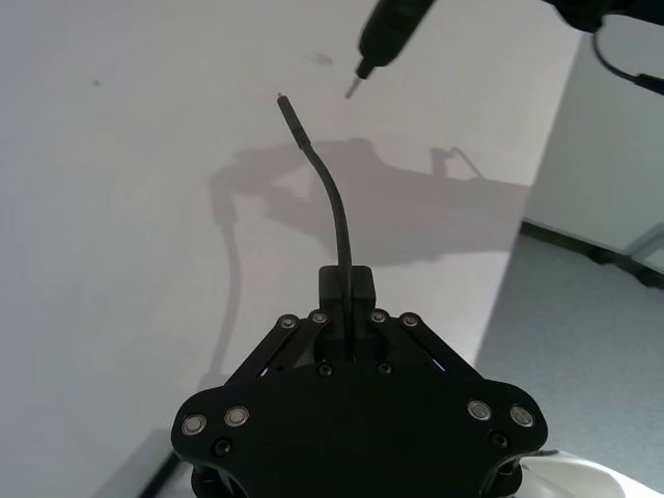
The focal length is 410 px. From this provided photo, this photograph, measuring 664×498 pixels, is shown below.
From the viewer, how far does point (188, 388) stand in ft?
0.76

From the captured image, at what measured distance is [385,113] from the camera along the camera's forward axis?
1.094 feet

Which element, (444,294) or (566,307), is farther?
(566,307)

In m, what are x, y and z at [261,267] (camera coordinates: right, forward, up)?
(-0.044, 0.261, -0.010)

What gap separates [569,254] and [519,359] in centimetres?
37.2

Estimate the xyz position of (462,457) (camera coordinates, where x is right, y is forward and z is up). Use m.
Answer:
(0.031, 0.096, -0.049)

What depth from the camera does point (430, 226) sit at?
279 mm

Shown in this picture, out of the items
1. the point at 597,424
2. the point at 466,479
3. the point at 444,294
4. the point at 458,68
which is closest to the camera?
the point at 466,479

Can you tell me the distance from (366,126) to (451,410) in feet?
0.85

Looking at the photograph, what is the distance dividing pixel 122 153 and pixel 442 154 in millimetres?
245

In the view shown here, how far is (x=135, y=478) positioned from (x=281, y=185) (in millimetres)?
196

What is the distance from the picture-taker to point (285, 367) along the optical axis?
13.6 centimetres

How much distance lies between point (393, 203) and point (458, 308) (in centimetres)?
8.6

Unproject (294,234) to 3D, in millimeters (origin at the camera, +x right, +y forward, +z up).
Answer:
(-25, 273, 11)

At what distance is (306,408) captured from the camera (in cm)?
10.8

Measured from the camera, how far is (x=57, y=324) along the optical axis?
252 mm

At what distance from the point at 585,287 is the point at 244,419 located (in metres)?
1.25

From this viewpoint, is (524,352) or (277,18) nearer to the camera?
(277,18)

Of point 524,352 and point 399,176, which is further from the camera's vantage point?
point 524,352

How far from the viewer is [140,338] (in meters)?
0.25

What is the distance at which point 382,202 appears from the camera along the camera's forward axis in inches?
11.36

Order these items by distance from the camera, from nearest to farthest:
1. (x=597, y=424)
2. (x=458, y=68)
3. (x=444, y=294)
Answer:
(x=444, y=294), (x=458, y=68), (x=597, y=424)

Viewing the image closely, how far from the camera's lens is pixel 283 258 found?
264mm
